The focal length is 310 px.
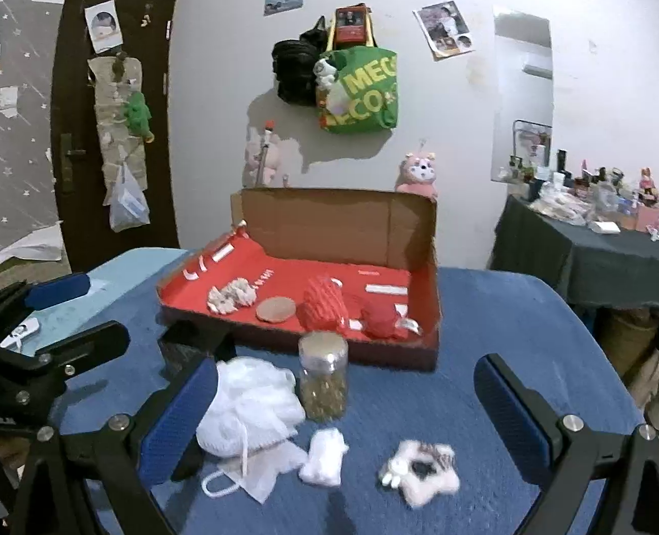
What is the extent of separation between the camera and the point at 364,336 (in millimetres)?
369

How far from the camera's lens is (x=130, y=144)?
1234 mm

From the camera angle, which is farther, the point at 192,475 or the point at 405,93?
the point at 405,93

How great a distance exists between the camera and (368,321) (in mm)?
369

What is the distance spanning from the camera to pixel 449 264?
1440 mm

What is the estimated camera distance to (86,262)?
3.645 feet

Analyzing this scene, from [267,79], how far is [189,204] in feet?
2.774

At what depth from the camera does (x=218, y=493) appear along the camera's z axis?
179 mm

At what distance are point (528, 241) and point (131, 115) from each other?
1.820 meters

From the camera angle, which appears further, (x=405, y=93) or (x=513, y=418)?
(x=405, y=93)

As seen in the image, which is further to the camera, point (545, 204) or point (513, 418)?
point (545, 204)

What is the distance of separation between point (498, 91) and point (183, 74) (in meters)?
1.632

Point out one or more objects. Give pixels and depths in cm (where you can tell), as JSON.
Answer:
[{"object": "glass jar", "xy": [322, 382]}, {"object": "white mesh bath puff", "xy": [248, 403]}, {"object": "white furry toy", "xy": [420, 471], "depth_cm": 19.1}, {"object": "small white cloth", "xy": [324, 456], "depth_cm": 20.6}, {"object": "door", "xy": [80, 97]}]

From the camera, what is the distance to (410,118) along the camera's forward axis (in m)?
1.223

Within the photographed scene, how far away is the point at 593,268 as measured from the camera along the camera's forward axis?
2.096 ft

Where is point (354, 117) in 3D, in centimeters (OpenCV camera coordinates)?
(9.7, -60.8, 115.4)

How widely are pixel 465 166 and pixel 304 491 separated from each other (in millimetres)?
1371

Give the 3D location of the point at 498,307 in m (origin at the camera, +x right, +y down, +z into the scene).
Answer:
(0.256, 0.062, 0.420)
